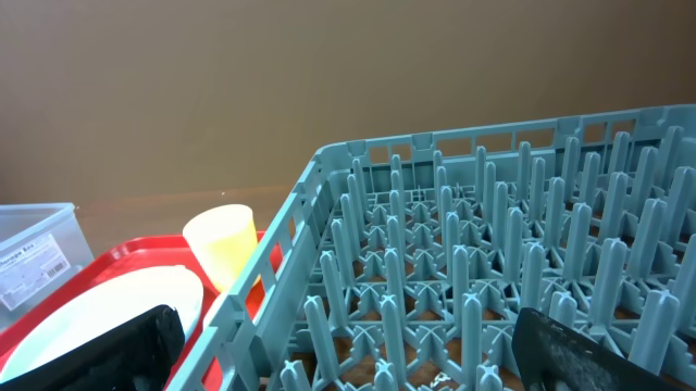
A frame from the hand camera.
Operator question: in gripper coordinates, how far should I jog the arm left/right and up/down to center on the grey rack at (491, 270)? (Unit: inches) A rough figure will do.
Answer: 6 inches to the right, then 6 inches down
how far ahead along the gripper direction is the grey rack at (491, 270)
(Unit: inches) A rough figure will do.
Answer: About 8 inches
